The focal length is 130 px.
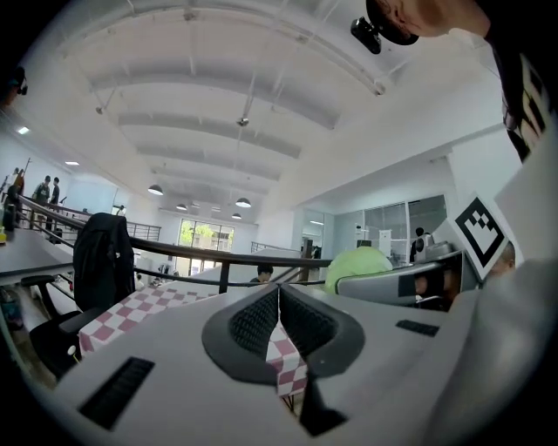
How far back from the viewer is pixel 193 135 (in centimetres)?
296.6

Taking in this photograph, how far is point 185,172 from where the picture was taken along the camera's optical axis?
188.64 inches

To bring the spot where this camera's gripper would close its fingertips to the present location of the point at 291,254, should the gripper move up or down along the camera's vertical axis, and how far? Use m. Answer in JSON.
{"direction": "down", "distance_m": 0.688}

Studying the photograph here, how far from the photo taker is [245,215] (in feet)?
21.364

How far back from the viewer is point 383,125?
1.289 metres

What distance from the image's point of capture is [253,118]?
253.3 cm

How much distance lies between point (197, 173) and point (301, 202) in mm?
4625

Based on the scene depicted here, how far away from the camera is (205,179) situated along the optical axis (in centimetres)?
521.9

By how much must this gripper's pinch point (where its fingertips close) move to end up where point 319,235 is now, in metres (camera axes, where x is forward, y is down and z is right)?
(4.405, 0.462, 1.424)

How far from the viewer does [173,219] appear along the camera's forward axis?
18.386ft

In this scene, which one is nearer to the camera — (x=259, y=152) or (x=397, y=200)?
(x=397, y=200)

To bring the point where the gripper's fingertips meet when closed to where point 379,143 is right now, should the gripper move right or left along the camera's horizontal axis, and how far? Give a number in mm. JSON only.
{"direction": "right", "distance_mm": 1355}

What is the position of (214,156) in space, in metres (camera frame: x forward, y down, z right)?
(4.039, -2.250, -2.217)

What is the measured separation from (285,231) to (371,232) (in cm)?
259.1

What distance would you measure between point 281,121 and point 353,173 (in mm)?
2001

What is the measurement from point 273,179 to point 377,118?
394.5 cm

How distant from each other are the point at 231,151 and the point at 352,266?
4.520 meters

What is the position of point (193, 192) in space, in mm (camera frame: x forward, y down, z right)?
(5726, -1383, -4203)

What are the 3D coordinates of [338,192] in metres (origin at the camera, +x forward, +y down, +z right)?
(2.414, -0.569, 1.167)

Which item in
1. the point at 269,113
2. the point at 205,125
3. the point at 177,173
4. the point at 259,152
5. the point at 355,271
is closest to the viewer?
the point at 355,271

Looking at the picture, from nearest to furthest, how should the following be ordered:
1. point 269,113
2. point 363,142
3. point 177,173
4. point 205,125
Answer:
point 363,142 < point 269,113 < point 205,125 < point 177,173

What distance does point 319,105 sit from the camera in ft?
6.527

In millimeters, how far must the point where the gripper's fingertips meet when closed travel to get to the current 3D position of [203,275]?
2495

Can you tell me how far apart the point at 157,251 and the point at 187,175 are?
5.632 m

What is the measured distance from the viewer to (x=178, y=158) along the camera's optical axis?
3.700 meters

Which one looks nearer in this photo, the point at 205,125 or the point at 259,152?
the point at 205,125

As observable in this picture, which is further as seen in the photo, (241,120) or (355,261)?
(241,120)
